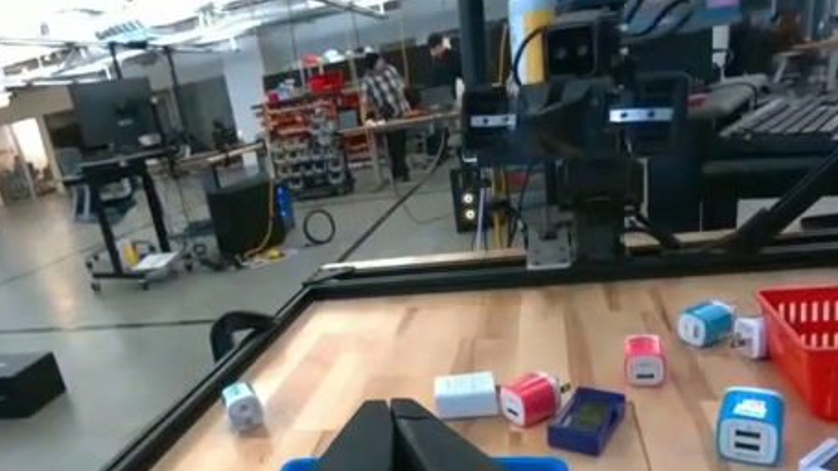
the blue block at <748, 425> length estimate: 4.6 cm
